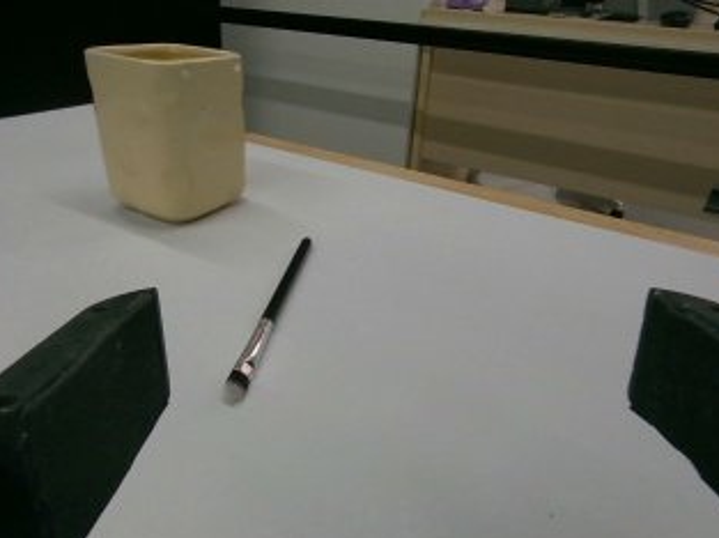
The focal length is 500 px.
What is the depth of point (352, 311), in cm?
27.4
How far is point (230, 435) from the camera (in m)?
0.194
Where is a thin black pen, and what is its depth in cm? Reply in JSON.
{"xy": [246, 364], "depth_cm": 22.3}
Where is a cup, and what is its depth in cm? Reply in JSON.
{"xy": [166, 86], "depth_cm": 30.5}
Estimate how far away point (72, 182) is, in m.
0.418
